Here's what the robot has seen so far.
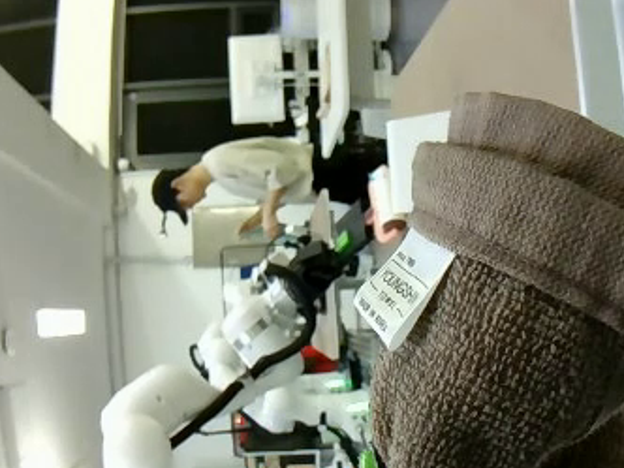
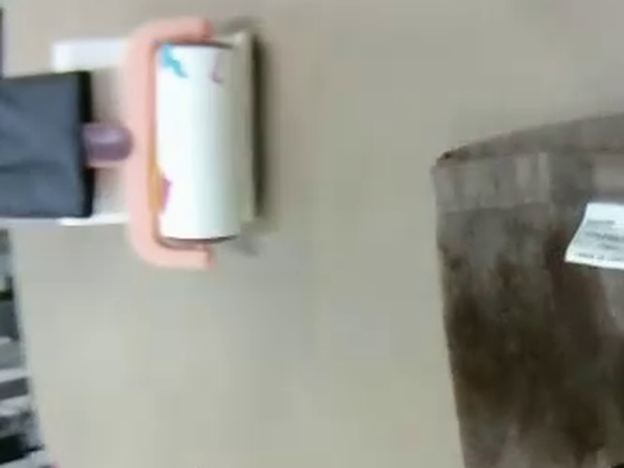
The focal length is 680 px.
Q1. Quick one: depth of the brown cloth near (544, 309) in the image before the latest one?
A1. about 10cm

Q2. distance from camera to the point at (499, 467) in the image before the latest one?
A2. about 10cm

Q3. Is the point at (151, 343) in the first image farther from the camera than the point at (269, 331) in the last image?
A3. yes

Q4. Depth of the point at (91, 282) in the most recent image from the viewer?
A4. about 59cm

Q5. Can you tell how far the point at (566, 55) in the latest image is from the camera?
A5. about 25cm

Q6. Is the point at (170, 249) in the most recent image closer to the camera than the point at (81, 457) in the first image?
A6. yes

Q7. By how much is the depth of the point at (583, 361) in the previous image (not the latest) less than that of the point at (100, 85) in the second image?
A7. 28cm

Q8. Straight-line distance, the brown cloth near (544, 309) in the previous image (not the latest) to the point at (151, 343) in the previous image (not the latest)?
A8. about 596cm

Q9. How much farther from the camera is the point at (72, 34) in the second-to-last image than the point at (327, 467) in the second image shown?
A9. 543cm

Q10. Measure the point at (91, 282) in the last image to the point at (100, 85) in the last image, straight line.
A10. about 26cm

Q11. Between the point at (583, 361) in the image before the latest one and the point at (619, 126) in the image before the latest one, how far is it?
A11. about 36cm

